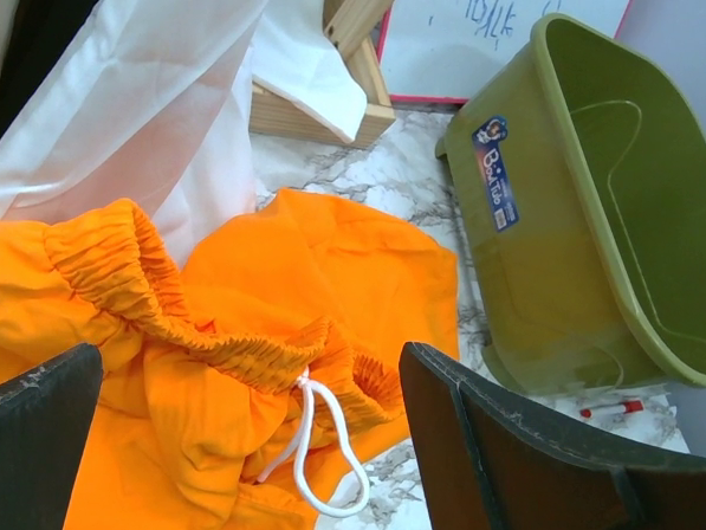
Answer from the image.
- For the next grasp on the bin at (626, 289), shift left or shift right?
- right
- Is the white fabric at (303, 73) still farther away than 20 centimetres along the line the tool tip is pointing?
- yep
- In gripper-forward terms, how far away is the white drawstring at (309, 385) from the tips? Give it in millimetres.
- 56 millimetres
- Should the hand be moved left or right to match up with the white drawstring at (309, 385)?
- right
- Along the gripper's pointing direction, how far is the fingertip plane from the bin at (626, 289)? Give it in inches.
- 6.5 inches
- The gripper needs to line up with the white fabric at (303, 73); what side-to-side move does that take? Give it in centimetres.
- right by 3.5 centimetres
